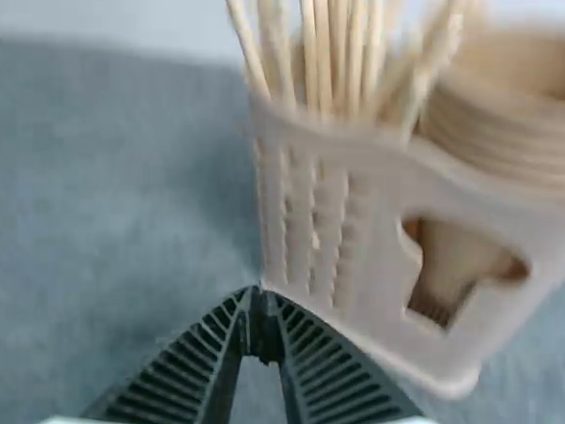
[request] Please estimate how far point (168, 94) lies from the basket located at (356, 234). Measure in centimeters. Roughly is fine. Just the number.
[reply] 33
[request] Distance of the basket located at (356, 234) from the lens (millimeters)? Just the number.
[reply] 195
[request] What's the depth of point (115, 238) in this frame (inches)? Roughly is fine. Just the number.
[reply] 12
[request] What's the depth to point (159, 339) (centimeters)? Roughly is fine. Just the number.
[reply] 26
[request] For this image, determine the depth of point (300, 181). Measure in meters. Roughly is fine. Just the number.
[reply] 0.19
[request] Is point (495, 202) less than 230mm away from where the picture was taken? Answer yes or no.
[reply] Yes.
